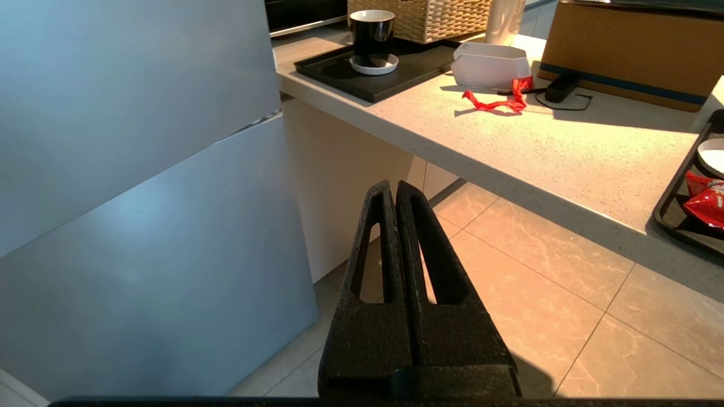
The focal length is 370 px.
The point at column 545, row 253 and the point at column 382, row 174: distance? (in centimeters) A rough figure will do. 76
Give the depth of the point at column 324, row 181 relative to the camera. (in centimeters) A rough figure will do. 108
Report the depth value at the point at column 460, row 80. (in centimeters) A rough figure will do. 72
